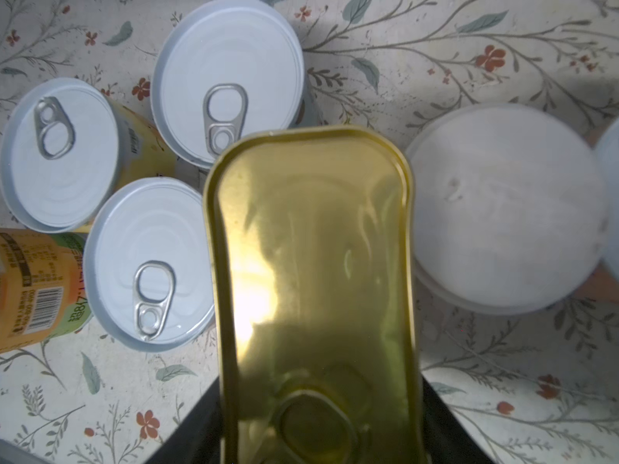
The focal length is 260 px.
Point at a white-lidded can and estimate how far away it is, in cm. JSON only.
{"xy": [146, 256], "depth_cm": 12.2}
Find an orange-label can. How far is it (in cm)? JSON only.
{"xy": [25, 294], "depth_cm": 15.1}
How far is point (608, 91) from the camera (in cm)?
14.5
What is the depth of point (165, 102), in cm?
12.5
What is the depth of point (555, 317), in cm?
14.2
